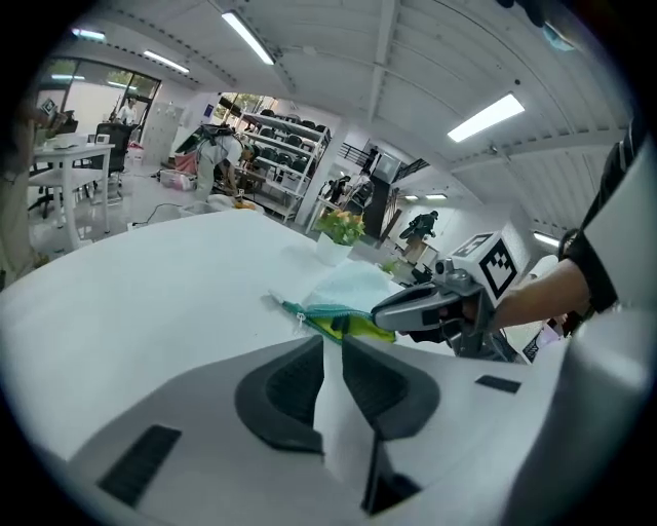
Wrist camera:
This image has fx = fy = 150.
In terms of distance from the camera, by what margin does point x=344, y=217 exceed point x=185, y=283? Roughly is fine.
21 cm
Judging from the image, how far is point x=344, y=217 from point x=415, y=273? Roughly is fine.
295 cm
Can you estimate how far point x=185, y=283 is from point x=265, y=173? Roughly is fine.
416 cm
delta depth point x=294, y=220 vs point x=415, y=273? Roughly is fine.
63 cm
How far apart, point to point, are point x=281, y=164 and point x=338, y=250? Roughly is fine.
310 cm
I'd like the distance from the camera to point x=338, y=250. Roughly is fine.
36 cm
